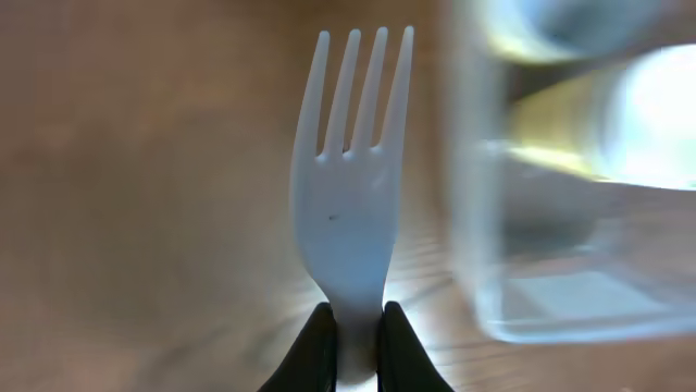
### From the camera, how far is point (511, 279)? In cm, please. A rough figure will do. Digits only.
34

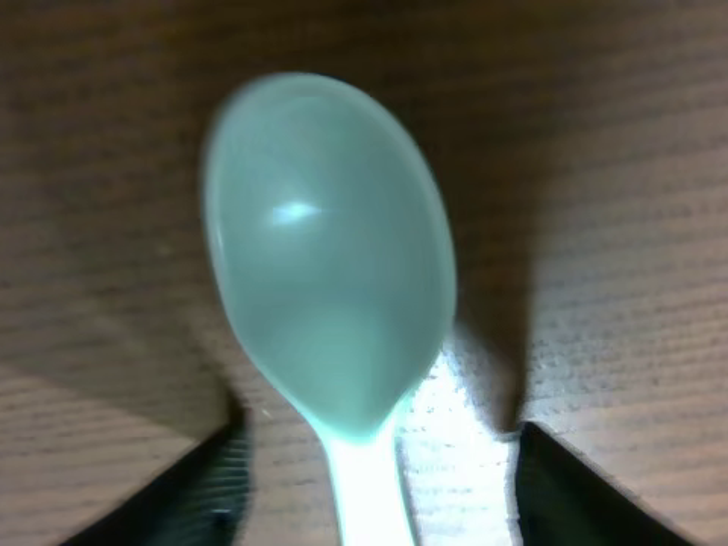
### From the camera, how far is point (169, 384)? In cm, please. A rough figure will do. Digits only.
9

